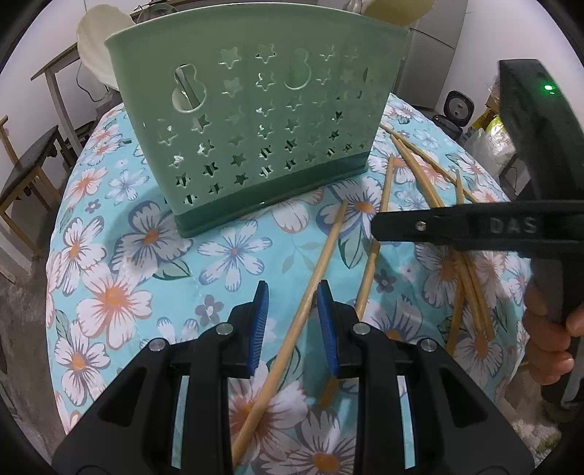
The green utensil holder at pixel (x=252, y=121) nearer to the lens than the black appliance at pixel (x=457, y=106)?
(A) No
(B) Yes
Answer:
(B)
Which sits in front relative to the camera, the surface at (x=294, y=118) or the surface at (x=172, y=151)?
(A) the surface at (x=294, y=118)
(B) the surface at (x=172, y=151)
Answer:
(B)
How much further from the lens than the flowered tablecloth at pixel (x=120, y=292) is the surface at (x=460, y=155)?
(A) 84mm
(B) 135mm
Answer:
(B)
